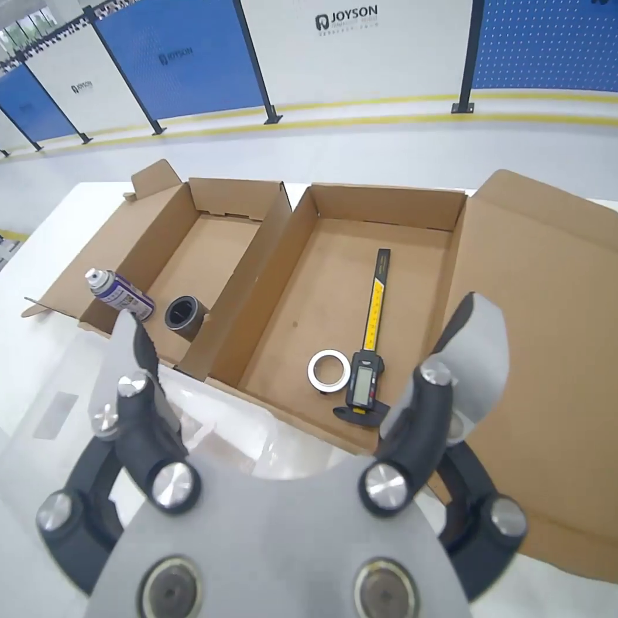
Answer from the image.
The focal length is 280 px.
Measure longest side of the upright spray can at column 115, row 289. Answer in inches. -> approximately 4.4 inches
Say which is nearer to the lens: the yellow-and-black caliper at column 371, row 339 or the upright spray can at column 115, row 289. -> the yellow-and-black caliper
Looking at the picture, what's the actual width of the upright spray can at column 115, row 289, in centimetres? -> approximately 4.6 centimetres
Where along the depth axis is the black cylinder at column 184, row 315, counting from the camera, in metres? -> approximately 0.381 metres
